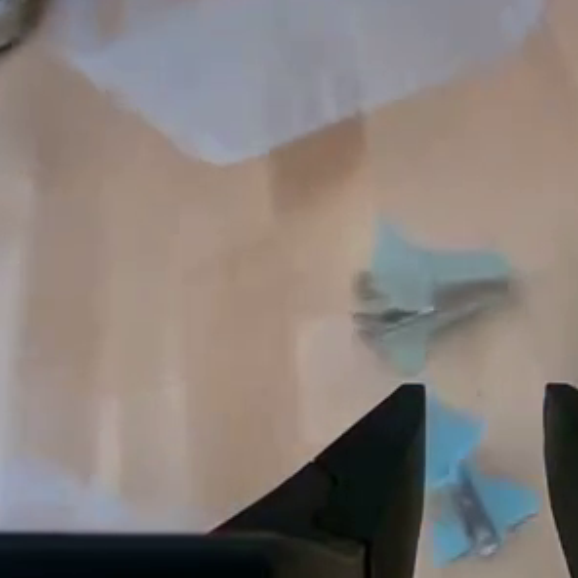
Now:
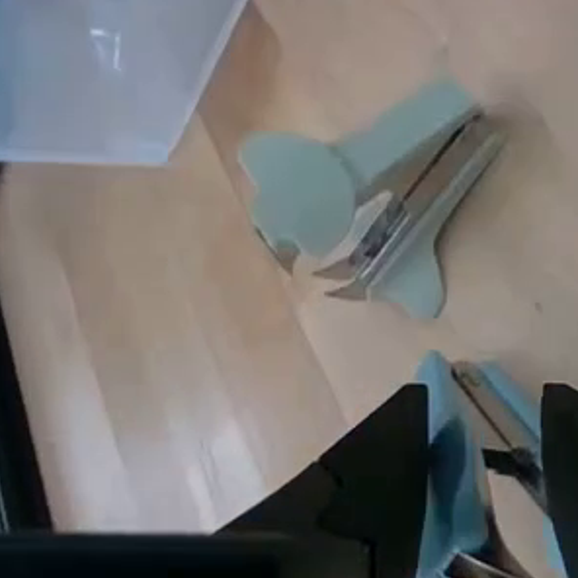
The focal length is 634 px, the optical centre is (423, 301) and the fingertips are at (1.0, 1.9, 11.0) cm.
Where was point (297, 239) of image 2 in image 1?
[394, 295]
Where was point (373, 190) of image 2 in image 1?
[436, 289]
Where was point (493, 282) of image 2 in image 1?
[456, 370]
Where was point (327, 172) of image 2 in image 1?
[420, 266]
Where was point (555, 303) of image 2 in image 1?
[494, 399]
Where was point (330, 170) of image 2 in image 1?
[423, 267]
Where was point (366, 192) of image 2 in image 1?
[434, 289]
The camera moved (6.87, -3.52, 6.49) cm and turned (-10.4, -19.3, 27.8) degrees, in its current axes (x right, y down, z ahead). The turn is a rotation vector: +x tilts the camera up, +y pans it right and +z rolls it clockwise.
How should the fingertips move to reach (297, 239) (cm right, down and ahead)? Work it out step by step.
In image 1: (394, 295)
Lens distortion: small
With the camera's turn undone = (394, 295) rotated by (10.4, 19.3, -27.8) degrees = (578, 141)
Disparity in x = 578 − 297 = 281 px
Pixels from centre = 578 − 423 = 155 px
Depth = (focal length × move right − pixels from centre × move ahead) ÷ disparity = (634 × 6.87 − 155 × 6.49) ÷ 281 = (4355.58 − 1005.95) ÷ 281 = 3349.63 ÷ 281 = 11.9 cm
Right of the camera = (x − centre x) × depth ÷ focal length = (297 − 423) × 11.9 ÷ 634 = -2.4 cm
Down from the camera = (y − centre y) × depth ÷ focal length = (239 − 301) × 11.9 ÷ 634 = -1.2 cm
From the fingertips = (right, down, depth) − fingertips = (-2.4, -1.2, 11.9) − (1.0, 1.9, 11.0) = (-3.4, -3.1, 0.9) cm
Between the fingers? no
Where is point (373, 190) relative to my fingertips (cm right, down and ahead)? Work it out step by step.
In image 1: (436, 289)
Lens distortion: small
With the camera's turn undone = (436, 289) rotated by (10.4, 19.3, -27.8) degrees = (617, 112)
Disparity in x = 617 − 373 = 244 px
Pixels from centre = 617 − 423 = 194 px
Depth = (focal length × move right − pixels from centre × move ahead) ÷ disparity = (634 × 6.87 − 194 × 6.49) ÷ 244 = (4355.58 − 1259.06) ÷ 244 = 3096.52 ÷ 244 = 12.7 cm
Right of the camera = (x − centre x) × depth ÷ focal length = (373 − 423) × 12.7 ÷ 634 = -1.0 cm
Down from the camera = (y − centre y) × depth ÷ focal length = (190 − 301) × 12.7 ÷ 634 = -2.2 cm
From the fingertips = (right, down, depth) − fingertips = (-1.0, -2.2, 12.7) − (1.0, 1.9, 11.0) = (-2.0, -4.1, 1.7) cm
Between the fingers? no
